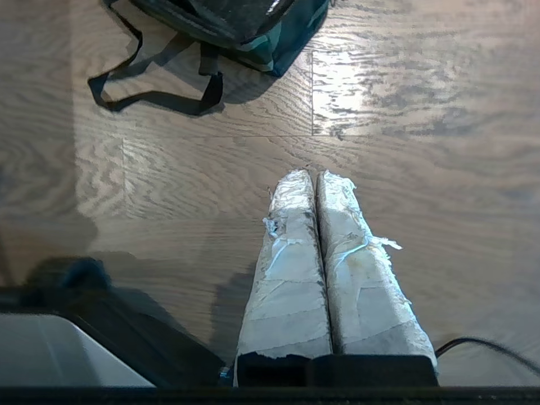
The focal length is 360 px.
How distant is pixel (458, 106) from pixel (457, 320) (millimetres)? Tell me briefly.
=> roughly 334 millimeters
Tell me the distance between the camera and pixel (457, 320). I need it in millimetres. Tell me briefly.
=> About 561 millimeters.
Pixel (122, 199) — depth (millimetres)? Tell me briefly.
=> About 586 millimeters.
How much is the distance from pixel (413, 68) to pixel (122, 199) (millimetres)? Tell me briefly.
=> Around 495 millimeters, point to point.
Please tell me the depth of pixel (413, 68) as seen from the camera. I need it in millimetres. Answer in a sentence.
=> It's about 540 millimeters away.
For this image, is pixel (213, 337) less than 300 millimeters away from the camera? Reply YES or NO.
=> NO
